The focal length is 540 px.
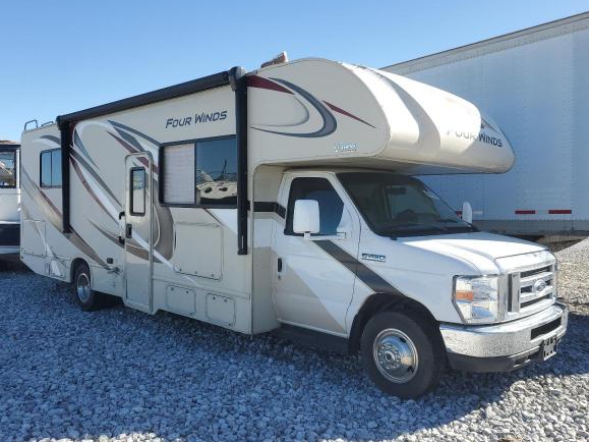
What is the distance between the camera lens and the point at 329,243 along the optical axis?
5.18 meters

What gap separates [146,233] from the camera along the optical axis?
687 cm

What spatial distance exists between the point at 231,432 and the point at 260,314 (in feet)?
5.58

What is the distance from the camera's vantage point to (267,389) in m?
4.96

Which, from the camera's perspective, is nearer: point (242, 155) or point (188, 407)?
point (188, 407)

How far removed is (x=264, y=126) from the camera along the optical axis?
5486 mm

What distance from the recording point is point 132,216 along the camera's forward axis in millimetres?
7119

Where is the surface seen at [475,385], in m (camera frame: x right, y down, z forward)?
(1.70, 1.54, 5.02)

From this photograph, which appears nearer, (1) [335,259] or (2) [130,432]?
(2) [130,432]

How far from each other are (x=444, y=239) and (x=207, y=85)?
3082 mm

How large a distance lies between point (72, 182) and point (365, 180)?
510 cm

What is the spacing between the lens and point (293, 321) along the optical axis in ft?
18.5

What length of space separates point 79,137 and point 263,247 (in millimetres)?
4090

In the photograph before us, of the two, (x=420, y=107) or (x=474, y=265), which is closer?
(x=474, y=265)

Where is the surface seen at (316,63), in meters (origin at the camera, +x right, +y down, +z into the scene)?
(0.21, -1.49, 5.08)

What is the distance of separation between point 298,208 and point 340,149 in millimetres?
671

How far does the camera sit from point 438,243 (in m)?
4.72

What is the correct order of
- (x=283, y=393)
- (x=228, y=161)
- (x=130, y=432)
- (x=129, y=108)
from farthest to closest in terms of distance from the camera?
1. (x=129, y=108)
2. (x=228, y=161)
3. (x=283, y=393)
4. (x=130, y=432)

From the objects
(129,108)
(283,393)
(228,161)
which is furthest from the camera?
(129,108)

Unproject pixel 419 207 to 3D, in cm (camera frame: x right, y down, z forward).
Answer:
(131, -14, 559)

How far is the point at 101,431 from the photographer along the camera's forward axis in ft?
13.4

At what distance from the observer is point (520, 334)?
4.35 m

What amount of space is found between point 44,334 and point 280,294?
326 centimetres
